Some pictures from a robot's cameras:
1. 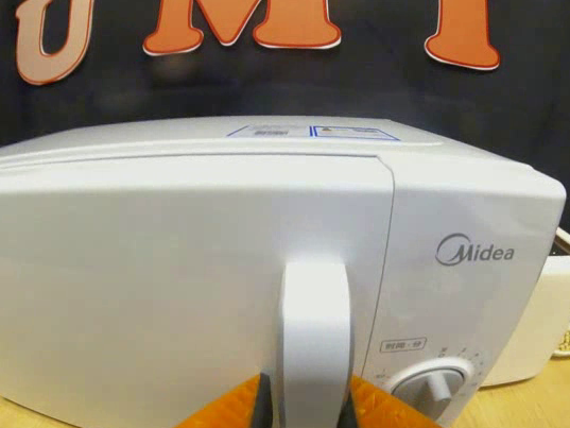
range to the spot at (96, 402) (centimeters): 15.9
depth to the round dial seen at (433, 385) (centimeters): 12.3
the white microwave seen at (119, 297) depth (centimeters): 12.0
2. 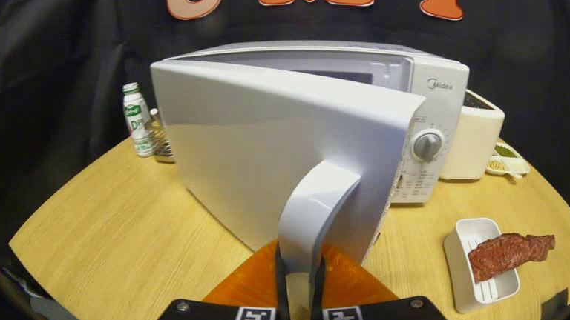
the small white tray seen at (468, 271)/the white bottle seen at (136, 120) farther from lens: white bottle
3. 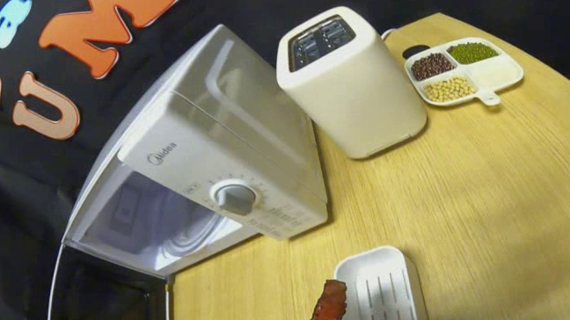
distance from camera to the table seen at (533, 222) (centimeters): 18.9
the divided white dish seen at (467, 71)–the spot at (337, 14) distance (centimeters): 19.9
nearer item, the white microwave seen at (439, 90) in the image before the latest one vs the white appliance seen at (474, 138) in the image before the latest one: white microwave
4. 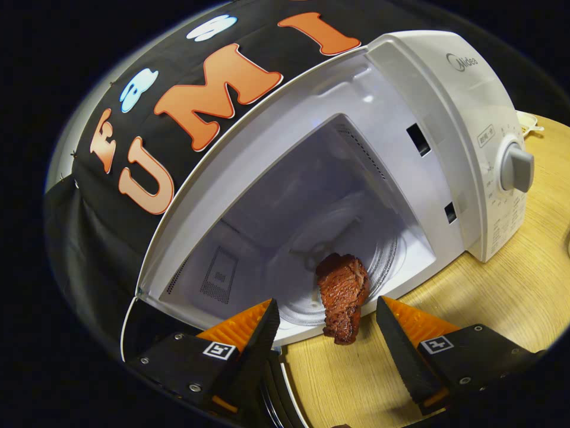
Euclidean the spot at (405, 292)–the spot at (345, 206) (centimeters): 19.8
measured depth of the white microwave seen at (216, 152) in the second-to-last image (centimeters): 23.2
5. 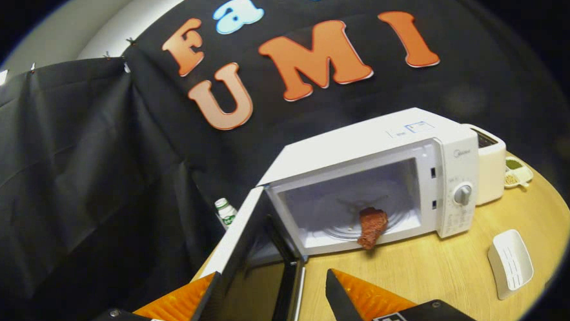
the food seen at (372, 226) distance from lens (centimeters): 37.7
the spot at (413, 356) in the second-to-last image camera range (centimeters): 4.8
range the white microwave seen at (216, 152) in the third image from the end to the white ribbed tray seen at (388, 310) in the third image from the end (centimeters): 21.6
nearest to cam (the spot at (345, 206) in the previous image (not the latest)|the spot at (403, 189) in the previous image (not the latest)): spot at (403, 189) in the previous image (not the latest)
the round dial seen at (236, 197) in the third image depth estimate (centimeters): 26.2
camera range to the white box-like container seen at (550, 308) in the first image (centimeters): 21.3
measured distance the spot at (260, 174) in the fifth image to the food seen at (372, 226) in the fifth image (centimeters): 69.2
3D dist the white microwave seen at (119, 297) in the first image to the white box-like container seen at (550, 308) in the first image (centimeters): 30.0
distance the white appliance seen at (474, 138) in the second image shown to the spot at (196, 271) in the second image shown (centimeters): 48.9
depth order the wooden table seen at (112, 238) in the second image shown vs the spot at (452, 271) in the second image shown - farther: wooden table seen at (112, 238) in the second image shown
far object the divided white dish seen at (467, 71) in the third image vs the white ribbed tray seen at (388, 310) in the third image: divided white dish
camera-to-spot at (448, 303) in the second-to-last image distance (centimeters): 12.9
